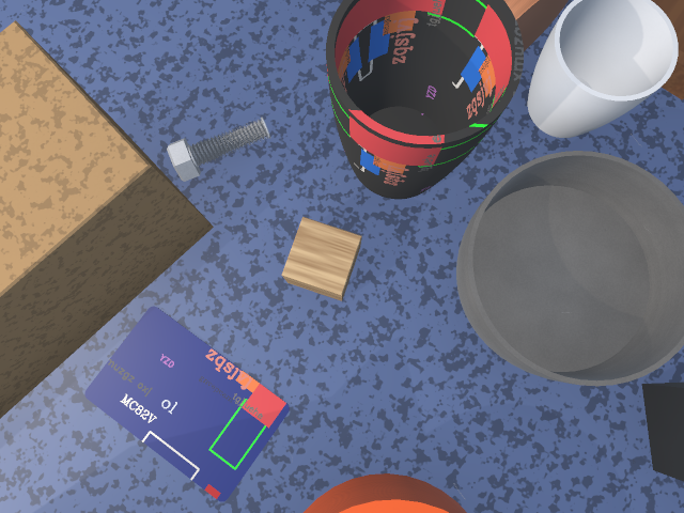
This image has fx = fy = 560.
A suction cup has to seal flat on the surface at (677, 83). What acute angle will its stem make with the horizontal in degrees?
0
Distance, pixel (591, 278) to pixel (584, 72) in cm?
11
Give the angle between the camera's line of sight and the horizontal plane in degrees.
80
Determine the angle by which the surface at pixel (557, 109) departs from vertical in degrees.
6
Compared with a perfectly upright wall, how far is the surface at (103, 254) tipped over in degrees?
0
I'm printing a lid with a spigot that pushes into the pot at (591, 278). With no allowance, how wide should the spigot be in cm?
10
